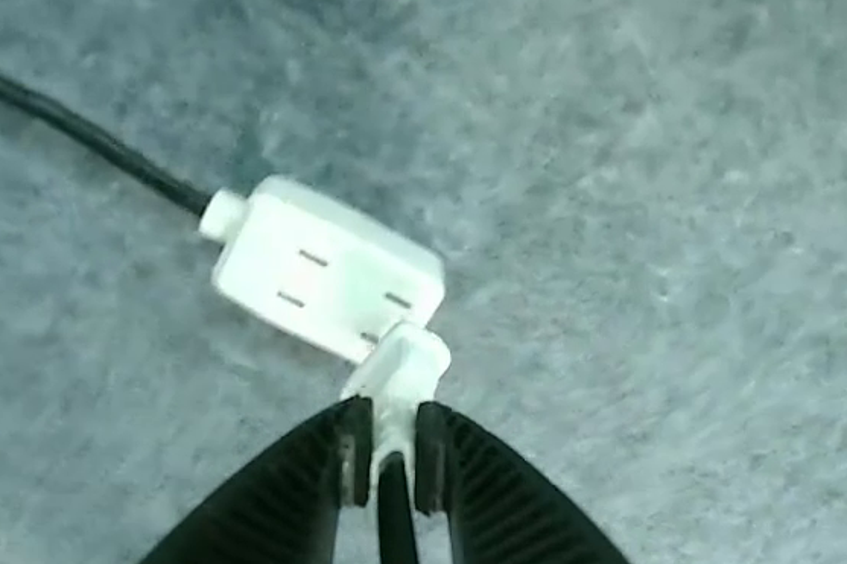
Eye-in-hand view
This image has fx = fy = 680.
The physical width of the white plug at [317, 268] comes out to 32 mm.
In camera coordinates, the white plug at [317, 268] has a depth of 154 mm.
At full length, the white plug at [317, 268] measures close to 57 mm.
